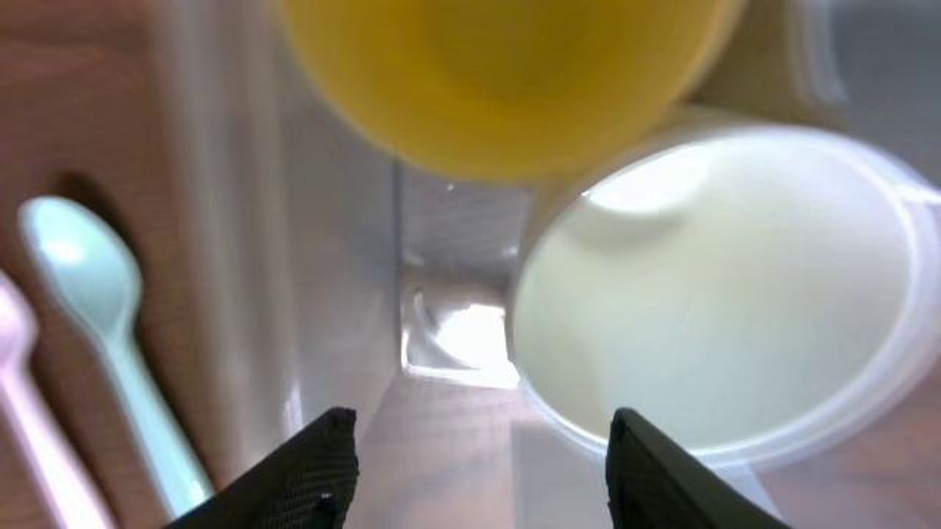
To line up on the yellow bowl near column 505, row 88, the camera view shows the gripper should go up.
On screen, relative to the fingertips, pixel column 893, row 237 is higher.
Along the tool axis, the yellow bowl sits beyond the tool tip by 98 mm.
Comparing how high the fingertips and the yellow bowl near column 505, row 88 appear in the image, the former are lower.
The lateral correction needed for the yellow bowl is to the right.
